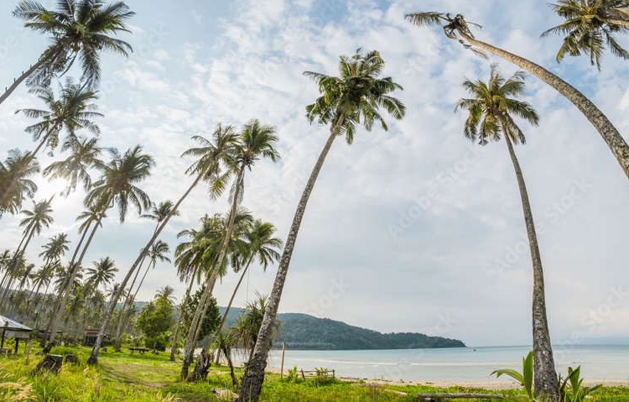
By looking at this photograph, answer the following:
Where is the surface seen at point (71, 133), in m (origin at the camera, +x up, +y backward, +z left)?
(4.52, -25.28, 16.26)

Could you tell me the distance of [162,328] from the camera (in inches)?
1699

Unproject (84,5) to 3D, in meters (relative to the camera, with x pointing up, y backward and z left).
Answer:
(8.85, -16.94, 10.33)

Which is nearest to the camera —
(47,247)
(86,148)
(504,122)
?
(504,122)

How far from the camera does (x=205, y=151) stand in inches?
899

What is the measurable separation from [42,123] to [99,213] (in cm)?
716

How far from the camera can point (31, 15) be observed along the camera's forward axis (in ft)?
52.9

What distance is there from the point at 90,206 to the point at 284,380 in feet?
65.4

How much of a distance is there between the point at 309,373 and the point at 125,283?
572 inches

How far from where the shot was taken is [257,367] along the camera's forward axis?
936 cm

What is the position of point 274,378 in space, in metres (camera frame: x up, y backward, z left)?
(-11.49, -22.92, 2.46)

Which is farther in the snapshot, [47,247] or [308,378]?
[47,247]

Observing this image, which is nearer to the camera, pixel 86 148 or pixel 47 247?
pixel 86 148

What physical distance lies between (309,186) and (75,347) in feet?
102

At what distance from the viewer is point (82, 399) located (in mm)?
5600

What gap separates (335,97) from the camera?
48.9 feet

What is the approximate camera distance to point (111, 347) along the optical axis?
38367mm

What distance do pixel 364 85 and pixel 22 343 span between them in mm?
37904

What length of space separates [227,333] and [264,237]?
14.7m

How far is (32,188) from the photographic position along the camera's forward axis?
31.2m

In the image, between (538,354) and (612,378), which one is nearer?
(538,354)

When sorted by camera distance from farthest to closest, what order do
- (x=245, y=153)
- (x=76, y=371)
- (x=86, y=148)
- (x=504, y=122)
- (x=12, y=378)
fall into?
(x=86, y=148) > (x=245, y=153) > (x=504, y=122) > (x=76, y=371) > (x=12, y=378)

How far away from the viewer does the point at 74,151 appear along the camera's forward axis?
27.6 m
